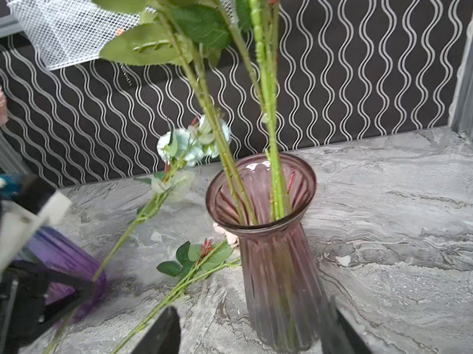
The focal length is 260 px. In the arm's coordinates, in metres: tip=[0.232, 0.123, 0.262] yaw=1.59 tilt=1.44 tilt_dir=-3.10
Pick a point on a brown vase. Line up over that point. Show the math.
Brown vase: at (273, 260)
Spot straight below the gripper: below the image
Gap right in the image ≈ 0.002 m
Gap up in the image ≈ 0.098 m
Image right, in the arm's axes = (cos(yaw), sin(yaw)) = (cos(1.59), sin(1.59)) = (-0.019, 1.000)
Image up, in the arm's axes = (-sin(yaw), cos(yaw)) = (-1.000, -0.019)
Move = gap right × image right + gap up × image up = 0.002 × (-0.019, 1.000) + 0.098 × (-1.000, -0.019) = (-0.098, 0.000) m
Goal = tip + move = (0.232, 0.123) + (-0.098, 0.000) = (0.134, 0.123) m
Length of the move = √((-0.098)² + 0.000²) = 0.098 m
Lined up before the move (within 0.02 m)? 0.098 ≥ 0.02, so no
